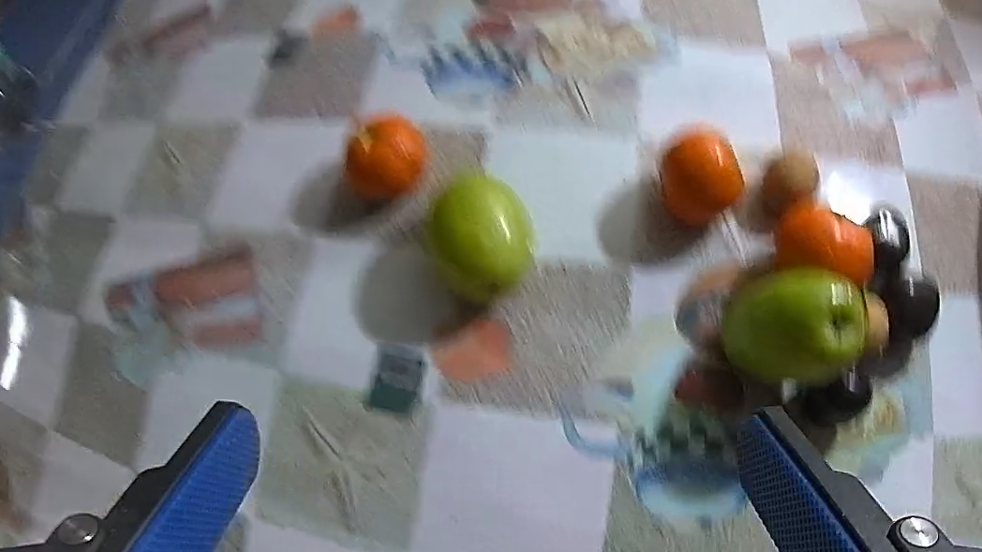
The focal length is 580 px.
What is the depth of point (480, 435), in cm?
19.9
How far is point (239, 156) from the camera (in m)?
0.273
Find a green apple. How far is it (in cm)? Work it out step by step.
Location: (480, 235)
Opposite edges: (447, 186), (513, 285)
Span in pixels = sqrt((513 - 447)^2 + (285 - 186)^2) = 119 px
True span ≈ 4.3 cm
Depth = focal length * true span / span in pixels = 580 * 4.3 / 119 = 21.0 cm
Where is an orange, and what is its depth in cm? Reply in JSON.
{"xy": [698, 168], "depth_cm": 20.0}
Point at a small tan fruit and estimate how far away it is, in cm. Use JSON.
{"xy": [792, 176], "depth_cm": 20.6}
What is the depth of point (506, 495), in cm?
18.8
